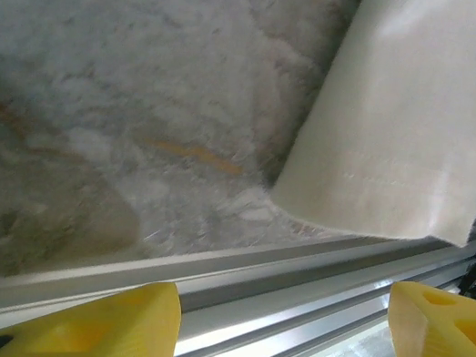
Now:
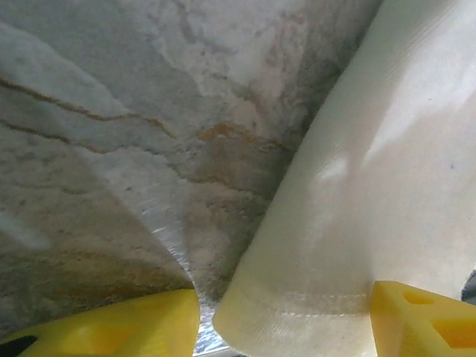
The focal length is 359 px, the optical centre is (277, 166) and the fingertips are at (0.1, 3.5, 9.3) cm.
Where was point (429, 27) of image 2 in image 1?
out of view
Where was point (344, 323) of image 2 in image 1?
[395, 193]
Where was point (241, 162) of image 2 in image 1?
[307, 23]
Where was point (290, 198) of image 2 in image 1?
[351, 59]
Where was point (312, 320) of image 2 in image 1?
[369, 184]
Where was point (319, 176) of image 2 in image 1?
[377, 31]
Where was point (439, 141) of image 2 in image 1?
[470, 25]
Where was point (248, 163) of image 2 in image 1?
[312, 25]
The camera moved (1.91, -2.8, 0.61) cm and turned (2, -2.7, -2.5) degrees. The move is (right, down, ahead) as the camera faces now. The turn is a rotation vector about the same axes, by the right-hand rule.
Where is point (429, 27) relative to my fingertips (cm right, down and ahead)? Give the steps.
Match in image 1: out of view, so can't triangulate
Estimated depth ~ 7.4 cm
Right of the camera = (x - centre x) * depth / focal length = (429 - 277) * 7.4 / 359 = 3.1 cm
Down from the camera = (y - centre y) * depth / focal length = (27 - 166) * 7.4 / 359 = -2.9 cm
From the fingertips = (right, down, depth) - fingertips = (3.1, -2.9, 7.4) - (0.1, 3.5, 9.3) = (3.0, -6.4, -1.9) cm
Between the fingers? no
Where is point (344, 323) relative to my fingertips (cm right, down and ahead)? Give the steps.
Match in image 1: (395, 193)
Lens distortion: small
Corrected for the turn = (395, 193) rotated by (-2, 2.7, 2.5) degrees = (413, 212)
Disparity in y = 212 - 323 = -111 px
Pixels from centre = 212 - 166 = 46 px
Depth = (focal length * move down - pixels from centre * move ahead) / disparity = (359 * (-2.8) - 46 * 0.61) / (-111) = (-1005.2 - 28.06) / (-111) = -1033.26 / (-111) = 9.3 cm
Right of the camera = (x - centre x) * depth / focal length = (344 - 277) * 9.3 / 359 = 1.7 cm
Down from the camera = (y - centre y) * depth / focal length = (323 - 166) * 9.3 / 359 = 4.1 cm
From the fingertips = (right, down, depth) - fingertips = (1.7, 4.1, 9.3) - (0.1, 3.5, 9.3) = (1.6, 0.6, 0.0) cm
Between the fingers? yes
